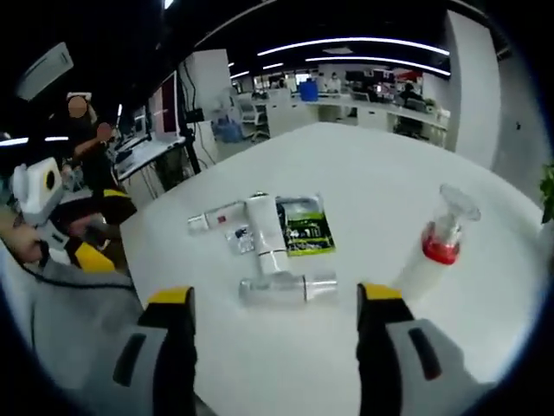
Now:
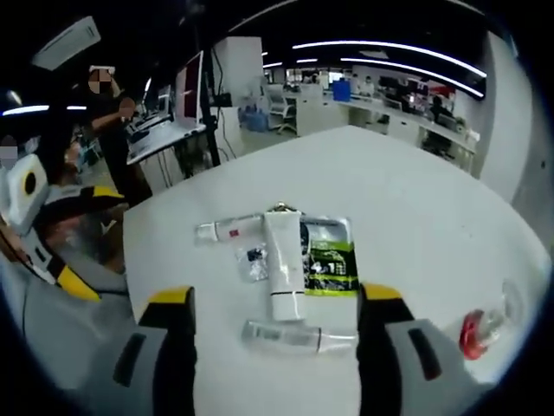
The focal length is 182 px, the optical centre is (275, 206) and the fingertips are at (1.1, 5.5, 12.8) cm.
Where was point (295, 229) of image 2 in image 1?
[272, 207]
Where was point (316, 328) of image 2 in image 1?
[300, 276]
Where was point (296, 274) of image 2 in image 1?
[276, 238]
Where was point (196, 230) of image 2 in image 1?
[189, 223]
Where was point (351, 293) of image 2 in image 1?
[329, 250]
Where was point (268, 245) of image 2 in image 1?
[252, 224]
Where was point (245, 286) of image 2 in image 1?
[236, 258]
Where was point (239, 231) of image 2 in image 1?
[226, 217]
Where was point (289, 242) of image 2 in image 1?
[268, 217]
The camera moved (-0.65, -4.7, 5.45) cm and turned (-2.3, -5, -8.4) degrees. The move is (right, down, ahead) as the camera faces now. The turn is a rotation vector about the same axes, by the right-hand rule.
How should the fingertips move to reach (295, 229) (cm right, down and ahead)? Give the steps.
Same point in image 1: (272, 207)
Lens distortion: small
Corrected for the turn = (272, 207) rotated by (2.3, 5, 8.4) degrees = (288, 200)
Disparity in y = 200 - 229 = -29 px
Pixels from centre = 200 - 206 = -6 px
Depth = (focal length * move down - pixels from centre * move ahead) / disparity = (182 * (-4.7) - (-6) * 5.45) / (-29) = (-855.4 - (-32.7)) / (-29) = -822.7 / (-29) = 28.4 cm
Right of the camera = (x - centre x) * depth / focal length = (295 - 275) * 28.4 / 182 = 3.1 cm
Down from the camera = (y - centre y) * depth / focal length = (229 - 206) * 28.4 / 182 = 3.6 cm
Offset = (right, down, depth) - fingertips = (3.1, 3.6, 28.4) - (1.1, 5.5, 12.8) = (2.0, -1.9, 15.6) cm
If I closed now, would that point be between the fingertips? no
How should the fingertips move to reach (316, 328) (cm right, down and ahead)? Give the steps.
Same point in image 1: (300, 276)
Lens distortion: too large to triangulate
Depth by eye ~ 15.8 cm
Right of the camera ~ 4.3 cm
Down from the camera ~ 12.9 cm
Offset = (right, down, depth) - fingertips = (4.3, 12.9, 15.8) - (1.1, 5.5, 12.8) = (3.2, 7.4, 3.0) cm
If I closed now, would that point be between the fingertips? no
